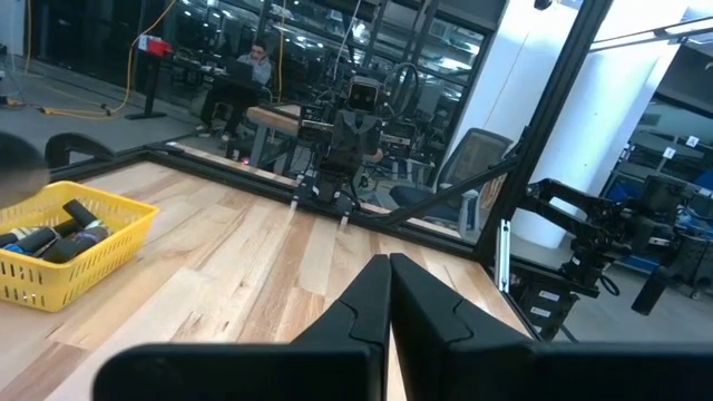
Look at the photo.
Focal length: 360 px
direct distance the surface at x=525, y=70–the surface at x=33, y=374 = 4.0 m.
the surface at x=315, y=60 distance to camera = 3.6 m.
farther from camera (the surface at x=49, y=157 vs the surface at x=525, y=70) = The surface at x=525, y=70.
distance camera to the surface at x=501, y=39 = 3.5 m.
